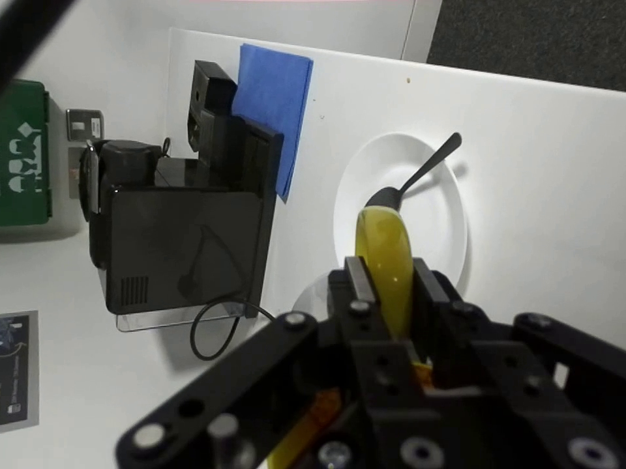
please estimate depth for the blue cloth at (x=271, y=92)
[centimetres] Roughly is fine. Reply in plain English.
The blue cloth at (x=271, y=92) appears at a camera distance of 67 cm.
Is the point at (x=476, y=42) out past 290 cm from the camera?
no
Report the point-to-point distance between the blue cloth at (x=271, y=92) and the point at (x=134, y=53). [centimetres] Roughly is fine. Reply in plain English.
The segment joining the blue cloth at (x=271, y=92) and the point at (x=134, y=53) has a length of 65 cm.
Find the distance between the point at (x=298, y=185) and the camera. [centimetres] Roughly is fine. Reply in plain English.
The camera is separated from the point at (x=298, y=185) by 62 cm.
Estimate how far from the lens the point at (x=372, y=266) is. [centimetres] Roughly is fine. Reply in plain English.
The point at (x=372, y=266) lies at roughly 16 cm from the camera.
